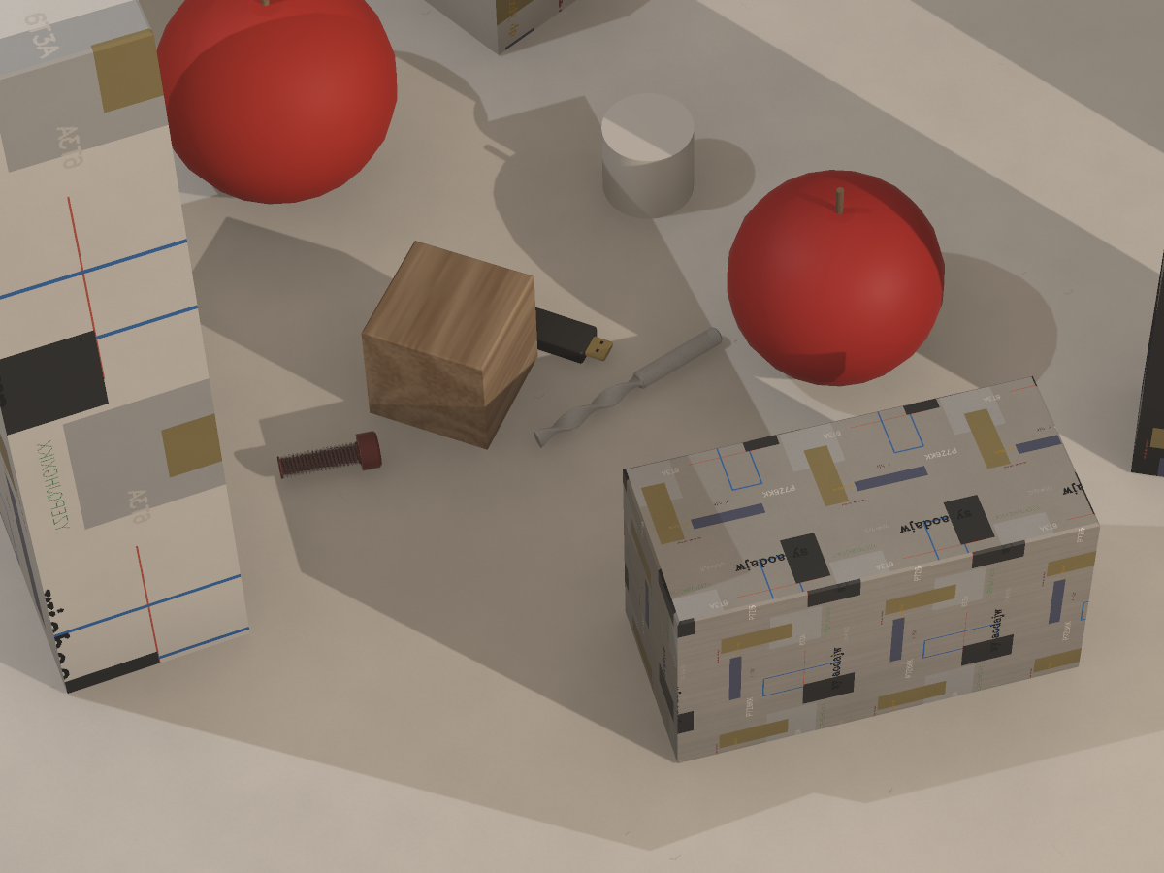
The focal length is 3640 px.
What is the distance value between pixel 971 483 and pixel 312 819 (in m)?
0.226

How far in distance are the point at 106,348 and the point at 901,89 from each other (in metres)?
0.381

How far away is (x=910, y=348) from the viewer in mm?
1194

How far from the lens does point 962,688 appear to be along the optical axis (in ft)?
3.739

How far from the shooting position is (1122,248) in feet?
4.121

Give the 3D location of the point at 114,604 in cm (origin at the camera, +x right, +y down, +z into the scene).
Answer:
(-14.4, 5.2, 112.5)

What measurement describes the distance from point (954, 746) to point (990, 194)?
0.757ft

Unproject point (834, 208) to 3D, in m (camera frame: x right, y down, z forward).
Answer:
(0.082, -0.074, 1.182)

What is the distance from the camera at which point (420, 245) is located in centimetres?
120.6

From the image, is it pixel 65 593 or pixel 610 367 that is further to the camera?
pixel 610 367

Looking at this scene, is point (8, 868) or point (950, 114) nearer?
point (8, 868)

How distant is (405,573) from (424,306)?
0.088 m

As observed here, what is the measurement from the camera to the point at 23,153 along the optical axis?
3.160ft

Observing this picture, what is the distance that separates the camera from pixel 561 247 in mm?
1262

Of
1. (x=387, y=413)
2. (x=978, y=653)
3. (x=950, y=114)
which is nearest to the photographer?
(x=978, y=653)

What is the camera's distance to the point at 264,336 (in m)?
1.240

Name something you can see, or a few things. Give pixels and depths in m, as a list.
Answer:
- plug (568, 338): 1.229 m

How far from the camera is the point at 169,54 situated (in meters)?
1.236
